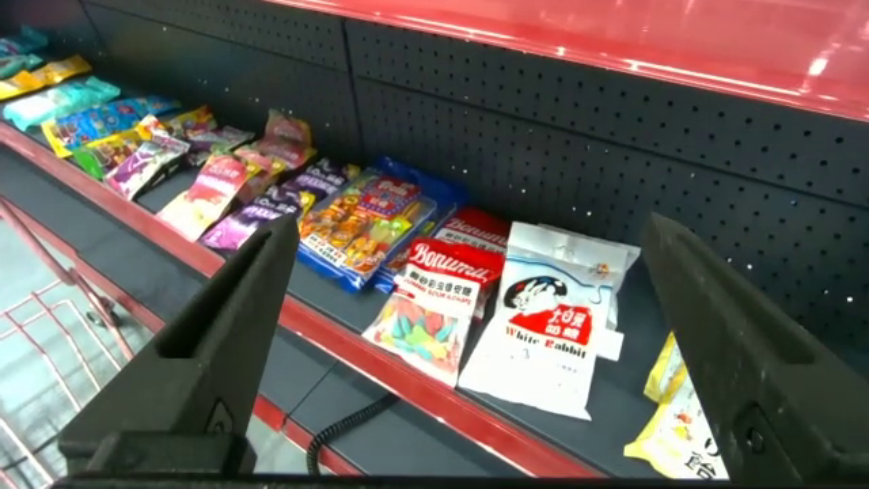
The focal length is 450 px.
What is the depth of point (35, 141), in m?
0.885
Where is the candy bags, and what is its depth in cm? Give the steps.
Position in the image: (435, 284)
Edges: (407, 362), (466, 245)
Apparent size = sqrt((466 - 407)**2 + (362 - 245)**2) = 131 px
Actual size ~ 16.8 cm
Distance = focal length * actual size / apparent size = 450 * 16.8 / 131 = 57.7 cm
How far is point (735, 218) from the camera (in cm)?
52.0
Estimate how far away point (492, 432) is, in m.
0.481
